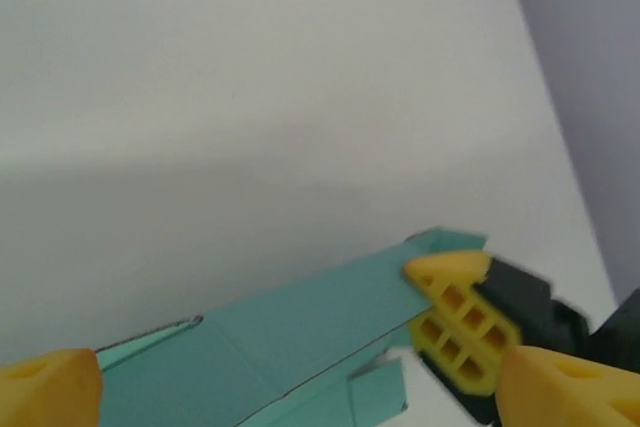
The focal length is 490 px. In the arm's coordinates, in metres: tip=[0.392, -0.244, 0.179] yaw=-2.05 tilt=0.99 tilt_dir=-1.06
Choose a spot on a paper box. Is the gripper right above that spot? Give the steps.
Paper box: pixel (261, 381)
Where the gripper would land: (135, 365)
Error right in the image ≈ 0.035 m
Error up in the image ≈ -0.005 m
Image right, in the arm's axes = (cos(yaw), sin(yaw)) = (cos(-2.05), sin(-2.05)) = (-0.461, -0.887)
Image up, in the arm's axes = (-sin(yaw), cos(yaw)) = (0.887, -0.461)
Move = error right · image right + error up · image up = 0.035 · (-0.461, -0.887) + (-0.005) · (0.887, -0.461) = (-0.021, -0.029) m
New position = tip + move = (0.392, -0.244) + (-0.021, -0.029) = (0.371, -0.273) m
Distance to move = √((-0.021)² + (-0.029)²) = 0.036 m
Lined up (within 0.02 m)? 0.036 ≥ 0.02, so no
